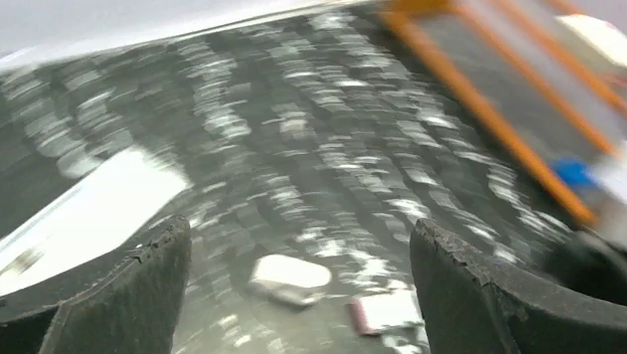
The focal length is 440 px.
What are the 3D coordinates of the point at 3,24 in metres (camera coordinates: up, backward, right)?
(0.175, -0.486, -0.355)

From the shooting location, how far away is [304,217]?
1.612 ft

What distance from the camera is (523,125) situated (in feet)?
2.303

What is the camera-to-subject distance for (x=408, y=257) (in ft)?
1.626

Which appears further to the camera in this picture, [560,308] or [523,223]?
[523,223]

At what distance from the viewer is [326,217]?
1.640 ft

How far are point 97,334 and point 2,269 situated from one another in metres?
0.372

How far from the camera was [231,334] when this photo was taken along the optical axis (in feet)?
1.291

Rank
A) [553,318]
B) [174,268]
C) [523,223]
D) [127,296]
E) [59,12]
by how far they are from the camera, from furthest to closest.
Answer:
[523,223] → [59,12] → [174,268] → [127,296] → [553,318]

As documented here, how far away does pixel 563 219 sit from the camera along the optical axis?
60.2 cm

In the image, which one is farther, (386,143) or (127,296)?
(386,143)

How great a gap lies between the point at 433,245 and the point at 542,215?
1.804 ft

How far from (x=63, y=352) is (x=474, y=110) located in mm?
709

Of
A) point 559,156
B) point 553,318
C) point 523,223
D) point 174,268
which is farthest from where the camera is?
point 559,156

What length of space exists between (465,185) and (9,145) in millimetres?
546

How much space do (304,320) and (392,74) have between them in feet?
1.417

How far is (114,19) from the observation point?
558 mm

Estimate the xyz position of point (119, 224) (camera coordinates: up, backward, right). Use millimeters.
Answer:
(-47, -424, -191)

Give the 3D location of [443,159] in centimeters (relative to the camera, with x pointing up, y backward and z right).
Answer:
(2.5, -61.2, 18.2)

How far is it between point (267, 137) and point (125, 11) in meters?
0.248

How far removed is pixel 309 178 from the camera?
20.72 inches

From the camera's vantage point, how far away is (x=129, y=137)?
0.493 metres

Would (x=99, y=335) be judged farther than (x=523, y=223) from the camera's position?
No
